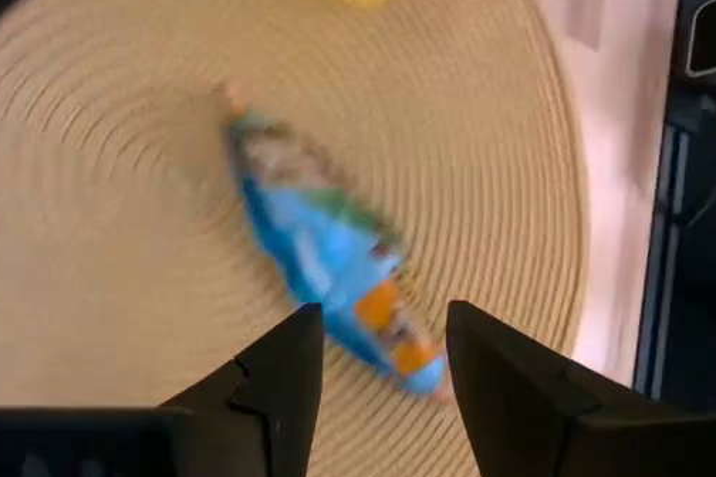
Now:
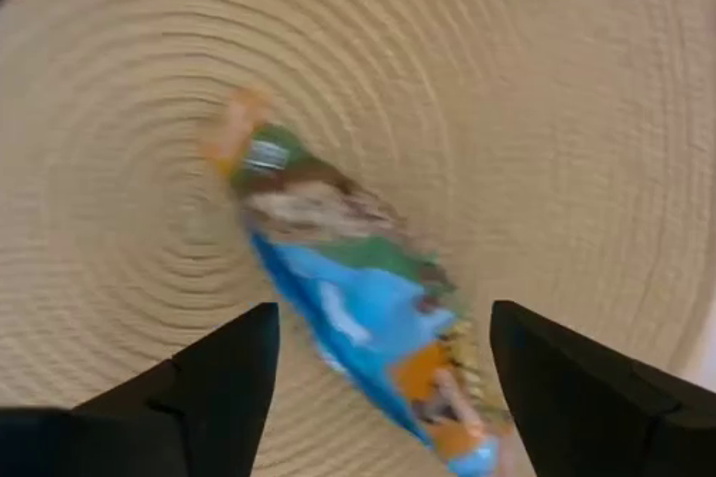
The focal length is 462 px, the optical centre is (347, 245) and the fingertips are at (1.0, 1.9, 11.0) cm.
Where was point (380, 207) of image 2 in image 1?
[336, 167]
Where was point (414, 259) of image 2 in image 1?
[368, 213]
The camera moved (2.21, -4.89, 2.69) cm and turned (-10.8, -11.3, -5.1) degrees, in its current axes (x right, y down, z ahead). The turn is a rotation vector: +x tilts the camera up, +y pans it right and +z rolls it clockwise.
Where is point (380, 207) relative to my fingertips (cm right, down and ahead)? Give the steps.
In image 1: (336, 167)
Lens distortion: small
Without the rotation = (336, 167) rotated by (10.8, 11.3, 5.1) degrees = (442, 74)
Shift in y = 74 - 207 = -133 px
Pixels from centre = 74 - 245 = -171 px
Depth = (focal length * move down - pixels from centre * move ahead) / shift = (462 * (-4.89) - (-171) * 2.69) / (-133) = (-2259.18 - (-459.99)) / (-133) = -1799.19 / (-133) = 13.5 cm
Right of the camera = (x - centre x) * depth / focal length = (380 - 347) * 13.5 / 462 = 1.0 cm
Down from the camera = (y - centre y) * depth / focal length = (207 - 245) * 13.5 / 462 = -1.1 cm
Offset = (right, down, depth) - fingertips = (1.0, -1.1, 13.5) - (1.0, 1.9, 11.0) = (0.0, -3.0, 2.5) cm
If I closed now, would that point be between the fingertips? no
